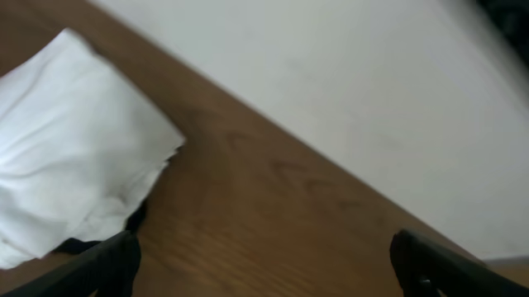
> How far ahead, along the approach direction, is the cloth at (91,140) from the gripper fingers? Say it as you would aloud.
Twenty centimetres
> How far apart sideways are the gripper tips and the cloth at (91,140), and in what direction? Say it as you would aloud.
Nineteen centimetres left
